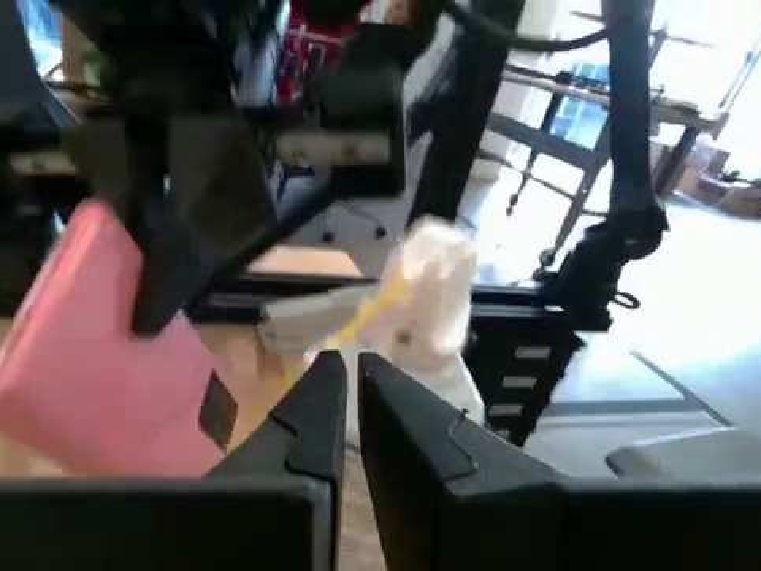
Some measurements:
distance from fingertips to the pink phone at (110, 398)? Tell me briefly.
0.093 m from the fingertips.
